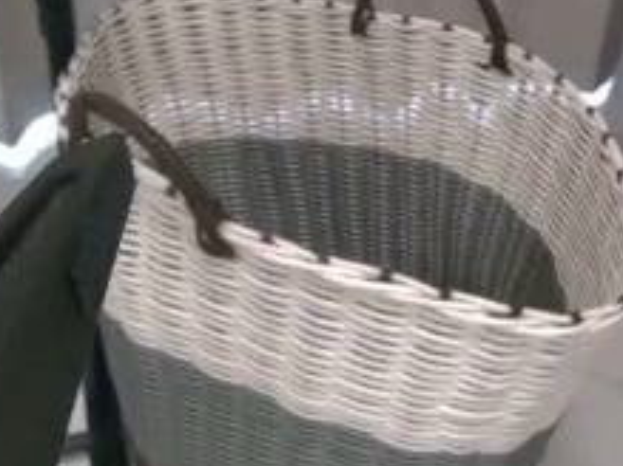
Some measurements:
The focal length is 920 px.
**Question:** How far is the surface at column 428, row 353 located from the surface at column 482, row 169 in cm? Spell it out.
**Answer:** thirty centimetres

**Question:** distance from camera to the surface at column 482, row 169 in cm? Spell it out.
**Answer:** eighty-one centimetres

**Question:** Need to know if the surface at column 95, row 427 is further from the camera than the surface at column 513, row 399. (yes/no)
**Answer:** yes

**Question:** Which of these two is further from the camera: the surface at column 615, row 86, the surface at column 439, row 447?
**Answer:** the surface at column 615, row 86

**Question:** How far off is the surface at column 155, row 348 from whoever took this picture in cm? Spell it out.
**Answer:** sixty-six centimetres

**Question:** At what distance from the camera does the surface at column 428, row 353 appear in cm? Spell it out.
**Answer:** fifty-five centimetres

